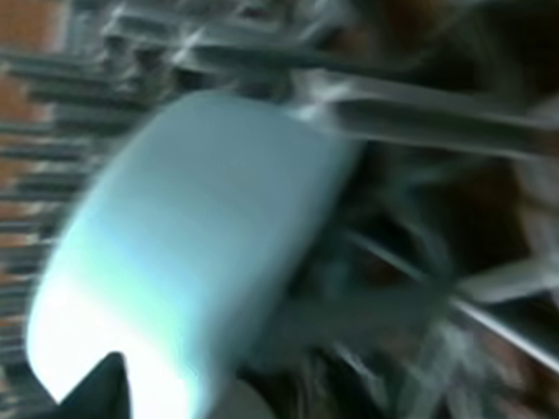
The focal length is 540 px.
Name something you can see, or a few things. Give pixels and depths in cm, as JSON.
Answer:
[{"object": "light blue bowl", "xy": [195, 236], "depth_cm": 12.0}]

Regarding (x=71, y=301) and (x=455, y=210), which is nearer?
(x=71, y=301)

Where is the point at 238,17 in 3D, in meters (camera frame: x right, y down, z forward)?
(-0.020, -0.089, 0.246)

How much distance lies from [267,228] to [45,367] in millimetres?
64

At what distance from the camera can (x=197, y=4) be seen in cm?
27.1

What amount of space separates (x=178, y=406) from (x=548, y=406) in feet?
0.34

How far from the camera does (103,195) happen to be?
125 mm

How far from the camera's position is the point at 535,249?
0.509 ft

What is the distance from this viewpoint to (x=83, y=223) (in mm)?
124

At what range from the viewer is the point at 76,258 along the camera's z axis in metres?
0.12

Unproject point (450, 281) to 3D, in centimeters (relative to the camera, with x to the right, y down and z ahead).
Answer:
(5.0, 2.1, 16.9)

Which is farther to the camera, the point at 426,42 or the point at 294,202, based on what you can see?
the point at 426,42

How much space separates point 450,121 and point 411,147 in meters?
0.04

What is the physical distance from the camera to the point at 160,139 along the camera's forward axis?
13.2cm

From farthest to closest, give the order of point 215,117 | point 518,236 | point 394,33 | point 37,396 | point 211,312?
point 37,396
point 394,33
point 518,236
point 215,117
point 211,312

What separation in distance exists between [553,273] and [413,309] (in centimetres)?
3.9

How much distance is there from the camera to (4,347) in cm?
46.1

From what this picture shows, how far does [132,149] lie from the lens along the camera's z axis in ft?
0.43
